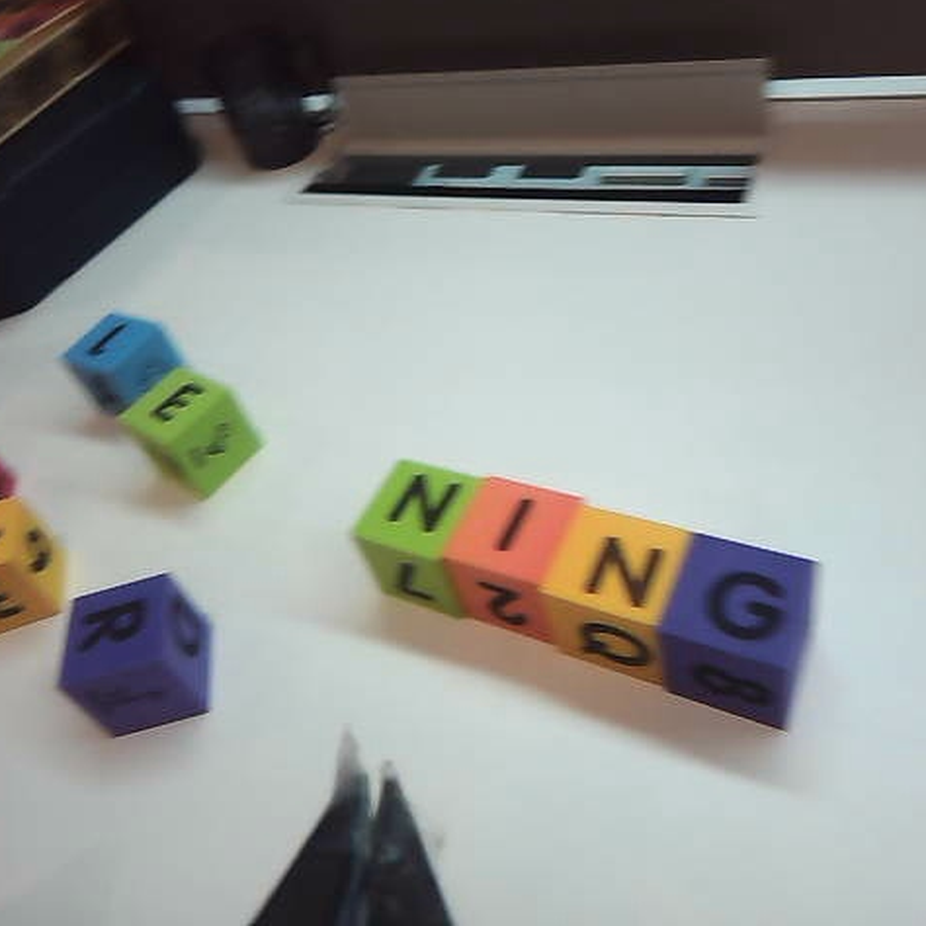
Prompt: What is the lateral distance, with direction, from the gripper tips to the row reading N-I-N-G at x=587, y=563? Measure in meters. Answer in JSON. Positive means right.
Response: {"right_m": 0.060}

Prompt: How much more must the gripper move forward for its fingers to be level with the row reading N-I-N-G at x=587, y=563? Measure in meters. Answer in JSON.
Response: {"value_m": 0.238}

